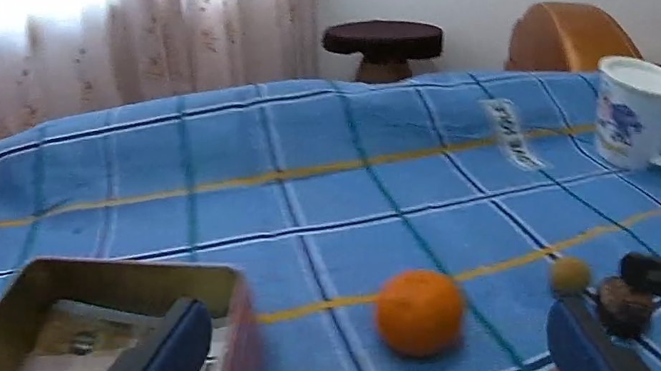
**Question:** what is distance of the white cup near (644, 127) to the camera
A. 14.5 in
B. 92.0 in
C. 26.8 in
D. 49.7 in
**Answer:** A

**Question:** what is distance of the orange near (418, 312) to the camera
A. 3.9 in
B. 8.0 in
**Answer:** B

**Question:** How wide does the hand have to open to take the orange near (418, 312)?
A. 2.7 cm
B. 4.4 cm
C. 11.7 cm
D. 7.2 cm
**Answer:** B

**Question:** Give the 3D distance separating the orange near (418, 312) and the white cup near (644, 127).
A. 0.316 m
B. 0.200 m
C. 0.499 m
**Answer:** A

